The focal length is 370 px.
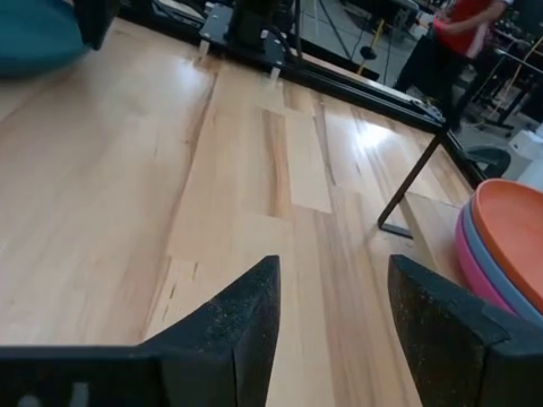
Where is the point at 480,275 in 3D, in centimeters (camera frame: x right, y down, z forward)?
(13.5, 4.7, 22.5)

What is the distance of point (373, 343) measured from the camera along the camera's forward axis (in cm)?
24.6

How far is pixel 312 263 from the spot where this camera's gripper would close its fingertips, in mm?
179

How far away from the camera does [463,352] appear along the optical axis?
63mm

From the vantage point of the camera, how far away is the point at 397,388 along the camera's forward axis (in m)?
0.225

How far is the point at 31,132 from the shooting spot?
0.288 meters

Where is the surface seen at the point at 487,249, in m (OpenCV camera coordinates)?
(0.140, 0.030, 0.225)

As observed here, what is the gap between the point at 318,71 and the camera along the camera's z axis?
1.963 feet

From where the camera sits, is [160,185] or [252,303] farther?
[160,185]

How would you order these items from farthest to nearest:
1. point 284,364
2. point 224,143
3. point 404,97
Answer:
point 404,97
point 224,143
point 284,364

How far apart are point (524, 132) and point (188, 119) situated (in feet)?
12.497

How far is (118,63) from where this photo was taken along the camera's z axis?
416mm

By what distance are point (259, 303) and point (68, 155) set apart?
0.259 m

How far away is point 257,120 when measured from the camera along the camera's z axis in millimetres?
432

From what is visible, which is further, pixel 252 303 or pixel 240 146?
pixel 240 146

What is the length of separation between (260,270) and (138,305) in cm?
14.3

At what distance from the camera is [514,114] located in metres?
3.666

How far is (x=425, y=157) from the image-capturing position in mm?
306

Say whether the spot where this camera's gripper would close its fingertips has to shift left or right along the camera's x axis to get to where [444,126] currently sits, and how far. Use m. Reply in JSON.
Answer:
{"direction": "right", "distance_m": 0.121}

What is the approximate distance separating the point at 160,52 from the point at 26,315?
15.00 inches

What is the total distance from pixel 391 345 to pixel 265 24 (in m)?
0.465

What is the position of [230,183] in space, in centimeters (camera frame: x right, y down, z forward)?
(-3.5, -1.7, 32.4)

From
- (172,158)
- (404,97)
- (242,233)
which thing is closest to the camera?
(242,233)

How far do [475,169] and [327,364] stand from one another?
0.437 meters

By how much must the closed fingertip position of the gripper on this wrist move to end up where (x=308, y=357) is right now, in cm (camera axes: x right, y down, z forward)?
(0.2, 7.5, 11.3)

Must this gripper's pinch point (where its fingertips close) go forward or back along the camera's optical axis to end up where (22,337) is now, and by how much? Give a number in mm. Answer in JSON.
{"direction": "forward", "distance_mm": 73}

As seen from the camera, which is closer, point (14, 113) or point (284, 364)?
point (284, 364)
